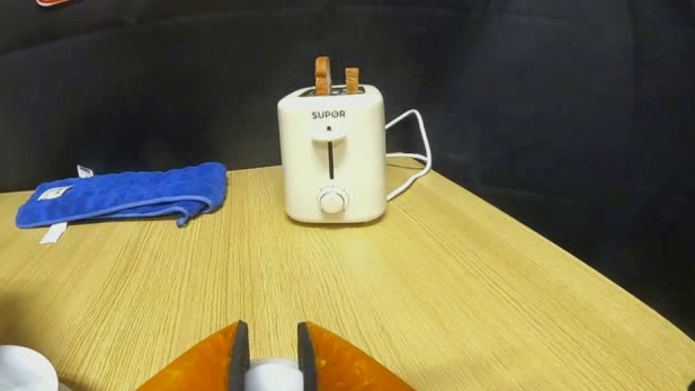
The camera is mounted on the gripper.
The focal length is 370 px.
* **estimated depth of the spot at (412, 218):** 45.0 cm
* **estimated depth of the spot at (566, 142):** 57.2 cm
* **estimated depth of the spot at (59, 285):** 27.8 cm
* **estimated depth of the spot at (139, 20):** 46.4 cm
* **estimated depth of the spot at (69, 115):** 50.8 cm
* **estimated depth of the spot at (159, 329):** 24.5 cm
